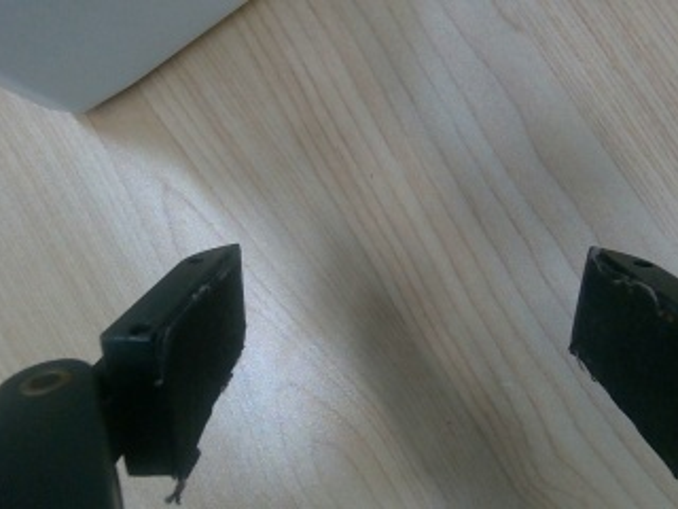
(1) the camera and the point at (318, 64) more than 21 cm apart? Return a boolean.
Solution: False
(2) The point at (407, 488): more than 6 cm from the lens or not? Return a boolean.
Solution: True
(3) Report the depth value at the point at (342, 270). Report lengths in cm.
Solution: 15.2
(4) Let me check the distance from the point at (407, 488) to the point at (342, 270). Report lengths in cm.
Solution: 7.3
(5) At what distance from the camera does the point at (564, 357) appear (cm)?
Solution: 14.5
(6) From where the camera sits, does the point at (295, 412) lie nearer than the point at (662, 342)? Return a boolean.
Solution: False
(7) Is the separation between the point at (191, 155) and the camera under 10 cm? Return a boolean.
Solution: False
